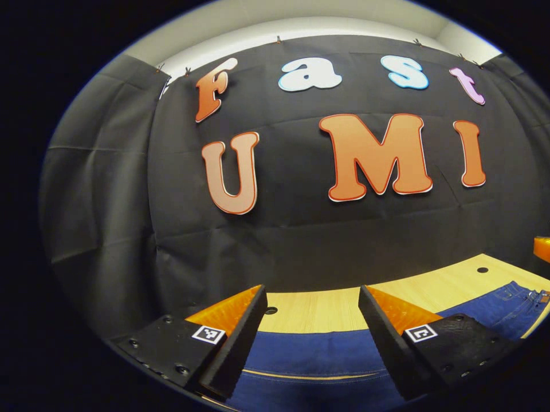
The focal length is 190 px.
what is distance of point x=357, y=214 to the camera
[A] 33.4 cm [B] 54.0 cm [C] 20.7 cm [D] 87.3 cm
B
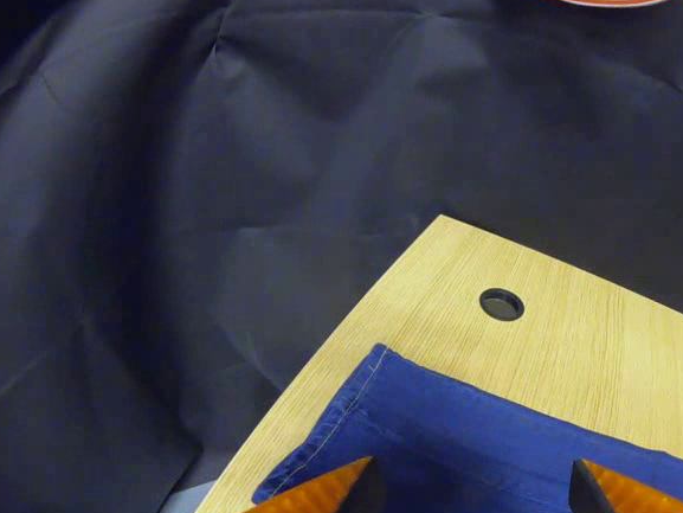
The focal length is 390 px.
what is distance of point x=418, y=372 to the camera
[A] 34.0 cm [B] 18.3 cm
A
